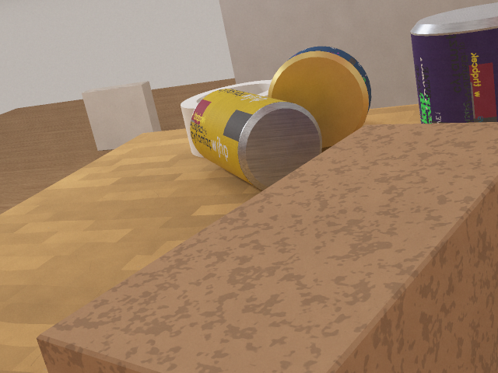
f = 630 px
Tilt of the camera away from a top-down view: 72°
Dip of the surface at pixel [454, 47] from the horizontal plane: 90°
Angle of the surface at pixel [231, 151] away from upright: 8°
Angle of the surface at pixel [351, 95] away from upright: 0°
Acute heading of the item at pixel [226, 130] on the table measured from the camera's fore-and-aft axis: 19°
